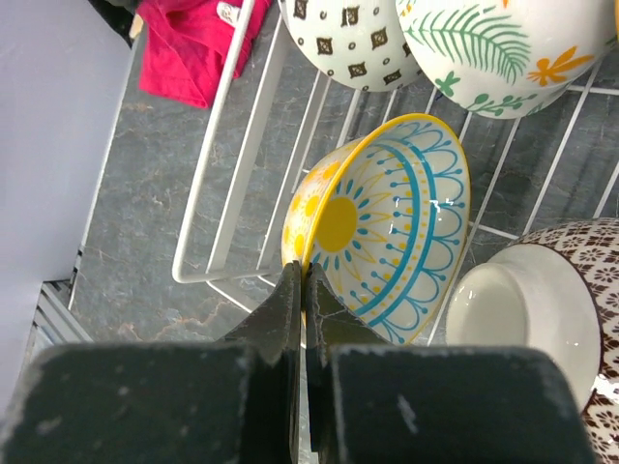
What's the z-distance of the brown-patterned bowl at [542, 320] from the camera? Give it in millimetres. About 122 millimetres from the camera.
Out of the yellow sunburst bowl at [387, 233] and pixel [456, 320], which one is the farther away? That's the yellow sunburst bowl at [387, 233].
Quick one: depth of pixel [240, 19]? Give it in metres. I'd say 0.191 metres.
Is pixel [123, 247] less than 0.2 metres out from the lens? No
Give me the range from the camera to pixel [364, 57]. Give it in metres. The depth is 0.199 metres.
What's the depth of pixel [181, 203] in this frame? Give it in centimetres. Roughly 42.7 centimetres from the viewpoint.
